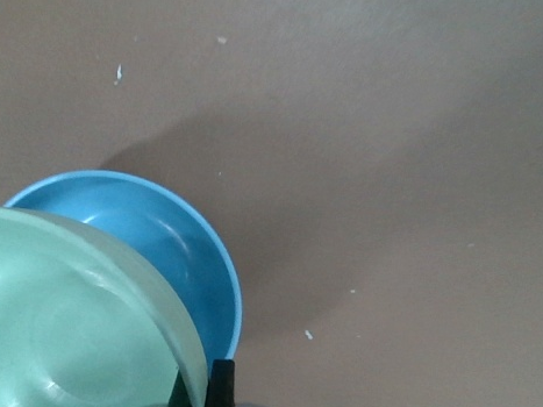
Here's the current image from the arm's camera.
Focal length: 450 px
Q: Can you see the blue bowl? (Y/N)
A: Y.
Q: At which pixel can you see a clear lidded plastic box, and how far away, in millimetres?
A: I can't see the clear lidded plastic box here.
